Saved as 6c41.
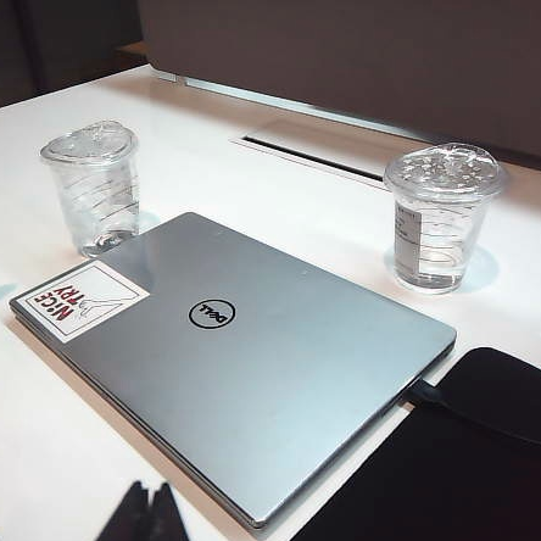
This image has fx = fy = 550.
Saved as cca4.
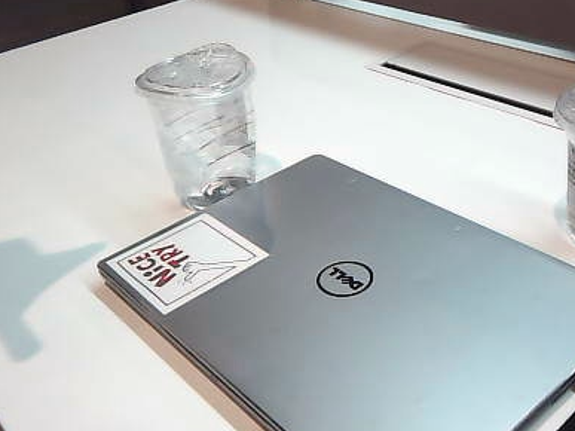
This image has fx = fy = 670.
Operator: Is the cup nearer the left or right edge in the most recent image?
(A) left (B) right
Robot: A
